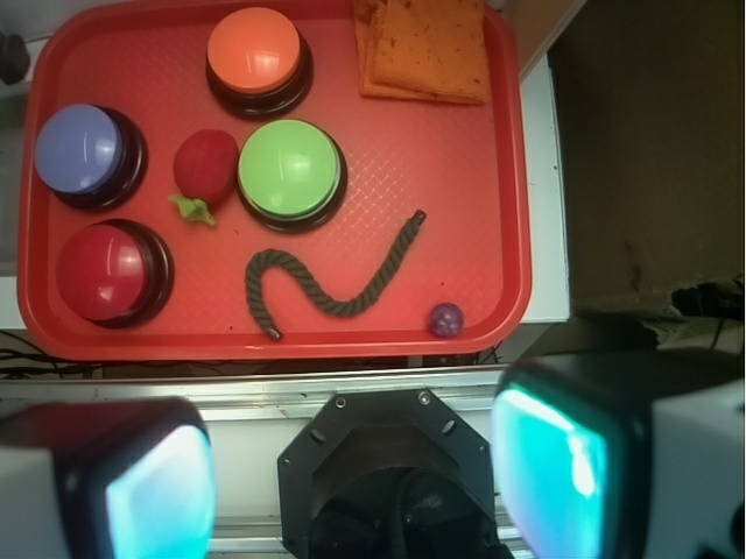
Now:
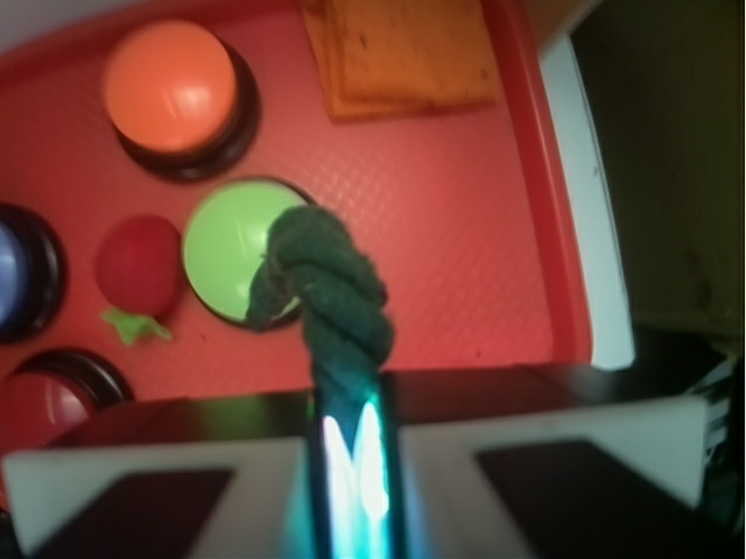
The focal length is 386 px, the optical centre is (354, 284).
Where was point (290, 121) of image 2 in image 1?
[332, 91]
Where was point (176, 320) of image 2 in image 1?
[220, 214]
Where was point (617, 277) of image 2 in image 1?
[561, 249]
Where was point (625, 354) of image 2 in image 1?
[561, 311]
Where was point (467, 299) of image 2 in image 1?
[440, 241]
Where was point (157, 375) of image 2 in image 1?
[195, 254]
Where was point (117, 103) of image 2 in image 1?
[216, 51]
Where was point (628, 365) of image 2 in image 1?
[563, 320]
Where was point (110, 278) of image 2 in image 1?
[185, 164]
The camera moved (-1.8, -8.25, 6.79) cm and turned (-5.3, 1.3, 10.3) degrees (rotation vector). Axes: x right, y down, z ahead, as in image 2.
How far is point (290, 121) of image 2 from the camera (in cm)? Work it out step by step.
Same point in image 1: (332, 91)
Lens distortion: small
Without the rotation = (332, 91) rotated by (5.3, -1.3, -10.3) degrees = (282, 52)
Parallax in y = 52 - 121 = -69 px
Pixels from centre = 52 - 284 = -232 px
Depth = (focal length · move down - pixels from centre · move ahead) / parallax = (386 · (-8.25) - (-232) · 6.79) / (-69) = (-3184.5 - (-1575.28)) / (-69) = -1609.22 / (-69) = 23.3 cm
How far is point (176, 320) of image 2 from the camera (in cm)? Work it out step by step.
Same point in image 1: (220, 214)
Lens distortion: small
Without the rotation = (220, 214) rotated by (5.3, -1.3, -10.3) degrees = (194, 203)
Parallax in y = 203 - 320 = -117 px
Pixels from centre = 203 - 284 = -81 px
Depth = (focal length · move down - pixels from centre · move ahead) / parallax = (386 · (-8.25) - (-81) · 6.79) / (-117) = (-3184.5 - (-549.99)) / (-117) = -2634.51 / (-117) = 22.5 cm
